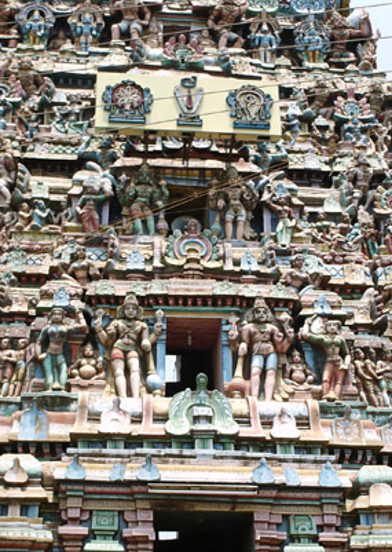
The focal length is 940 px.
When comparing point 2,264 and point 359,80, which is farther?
point 359,80

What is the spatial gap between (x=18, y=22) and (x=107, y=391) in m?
17.5

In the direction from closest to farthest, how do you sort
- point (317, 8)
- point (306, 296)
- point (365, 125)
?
1. point (306, 296)
2. point (365, 125)
3. point (317, 8)

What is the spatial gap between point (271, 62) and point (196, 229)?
11.0 meters

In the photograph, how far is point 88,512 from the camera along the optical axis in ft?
56.0

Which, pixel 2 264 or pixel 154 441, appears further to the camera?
pixel 2 264

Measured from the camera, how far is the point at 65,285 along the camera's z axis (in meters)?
22.1

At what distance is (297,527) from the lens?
56.8ft

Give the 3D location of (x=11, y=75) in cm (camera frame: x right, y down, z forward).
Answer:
(-572, -621, 2968)

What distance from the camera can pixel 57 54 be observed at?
31.6 m

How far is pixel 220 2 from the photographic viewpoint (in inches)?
1354

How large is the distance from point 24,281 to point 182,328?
407 cm

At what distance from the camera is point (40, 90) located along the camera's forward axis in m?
29.7

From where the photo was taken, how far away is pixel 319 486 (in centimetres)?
1751

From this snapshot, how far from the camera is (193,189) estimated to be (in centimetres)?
2623

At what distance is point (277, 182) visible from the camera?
26.2 metres

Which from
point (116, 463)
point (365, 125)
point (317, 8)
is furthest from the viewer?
point (317, 8)

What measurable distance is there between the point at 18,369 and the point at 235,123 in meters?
9.07

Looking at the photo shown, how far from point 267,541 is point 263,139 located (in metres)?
12.1

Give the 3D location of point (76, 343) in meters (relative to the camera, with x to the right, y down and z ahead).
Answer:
(-2.71, 1.53, 21.34)

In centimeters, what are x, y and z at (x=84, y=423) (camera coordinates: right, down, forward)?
(-224, 295, 1881)

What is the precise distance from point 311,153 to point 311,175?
0.86 metres
